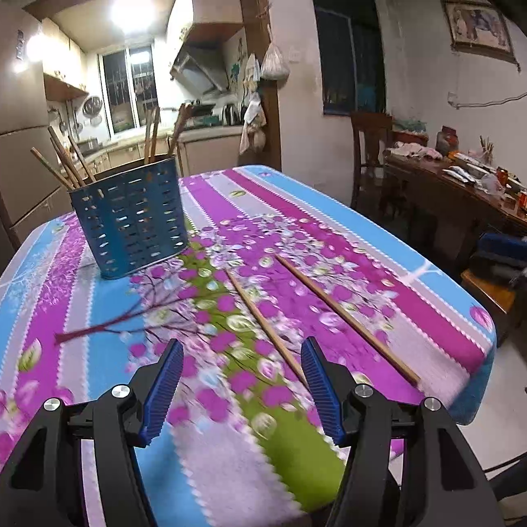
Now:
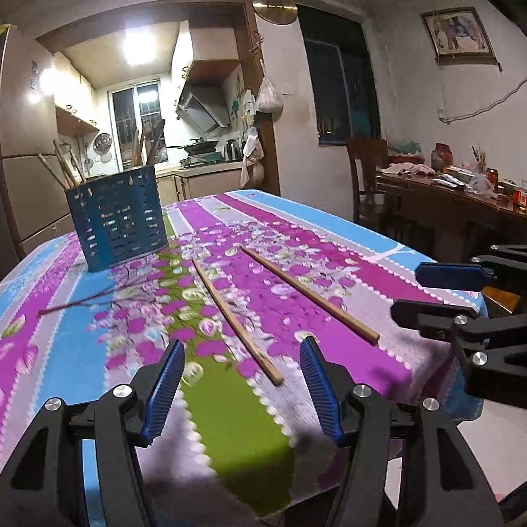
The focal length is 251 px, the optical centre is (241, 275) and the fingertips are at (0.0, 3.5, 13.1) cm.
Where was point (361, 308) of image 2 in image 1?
[402, 345]
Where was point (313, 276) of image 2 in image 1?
[357, 302]
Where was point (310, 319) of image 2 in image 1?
[362, 358]
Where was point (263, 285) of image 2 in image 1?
[311, 313]
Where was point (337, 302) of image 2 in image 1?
[382, 337]
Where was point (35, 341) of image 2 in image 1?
[64, 382]
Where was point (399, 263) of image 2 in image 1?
[429, 287]
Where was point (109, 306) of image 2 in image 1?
[144, 335]
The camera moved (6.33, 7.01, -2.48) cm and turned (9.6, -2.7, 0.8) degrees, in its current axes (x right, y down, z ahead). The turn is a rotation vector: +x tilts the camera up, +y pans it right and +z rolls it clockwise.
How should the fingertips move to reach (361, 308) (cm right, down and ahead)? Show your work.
In image 1: (402, 345)
Lens distortion: too large to triangulate
Estimated depth ~ 21.0 cm
Right of the camera ~ 11.0 cm
Down from the camera ~ 3.0 cm
From the fingertips = (right, down, depth) - fingertips = (11.0, 3.0, 21.0) - (0.0, 3.5, 13.1) = (11.0, -0.5, 7.9) cm
Between the fingers? no
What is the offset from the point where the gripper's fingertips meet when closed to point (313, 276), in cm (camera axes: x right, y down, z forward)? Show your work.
In image 1: (357, 302)
Lens distortion: small
With the camera's turn undone = (357, 302) rotated by (-9.6, 2.7, -0.8) degrees = (377, 345)
Parallax in y = 345 - 276 = 69 px
Pixels from centre = 345 - 275 = 70 px
Depth = (focal length * move down - pixels from centre * move ahead) / parallax = (251 * 7.01 - 70 * (-2.48)) / 69 = (1759.51 - (-173.6)) / 69 = 1933.11 / 69 = 28.0 cm
Right of the camera ~ 8.4 cm
Down from the camera ~ 0.0 cm
From the fingertips = (right, down, depth) - fingertips = (8.4, 0.0, 28.0) - (0.0, 3.5, 13.1) = (8.4, -3.5, 14.9) cm
Between the fingers? no
